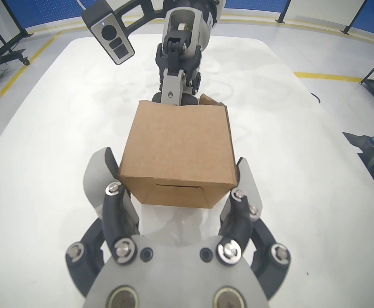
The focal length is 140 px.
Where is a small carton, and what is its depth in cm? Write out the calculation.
Position in the image: (178, 143)
Edges: (124, 151), (234, 158)
Span in the image = √((234 − 124)² + (158 − 151)²) = 110 px
Actual span ≈ 7.7 cm
Depth = focal length × actual span ÷ span in the image = 140 × 7.7 ÷ 110 = 9.8 cm
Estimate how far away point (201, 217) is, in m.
0.15
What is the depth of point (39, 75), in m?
1.40
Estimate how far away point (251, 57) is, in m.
0.35
